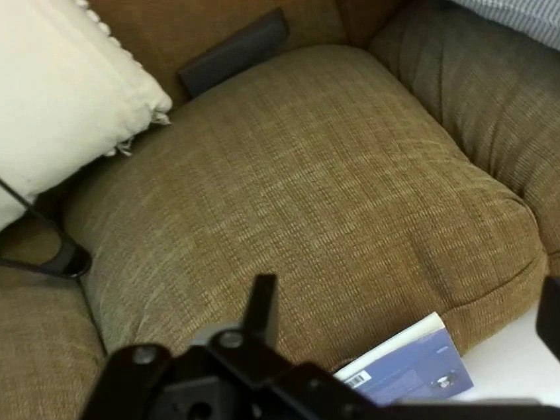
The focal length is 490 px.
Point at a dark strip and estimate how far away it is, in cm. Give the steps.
Pixel: (235, 53)
Endpoints: (183, 89), (287, 23)
Apparent size = √((287 - 183)² + (89 - 23)²) = 123 px
Real size ≈ 18.6 cm
Depth = focal length × real size / apparent size = 490 × 18.6 / 123 = 74.1 cm
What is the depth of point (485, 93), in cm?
63.2
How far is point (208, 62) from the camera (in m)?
0.72
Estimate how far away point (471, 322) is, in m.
0.55
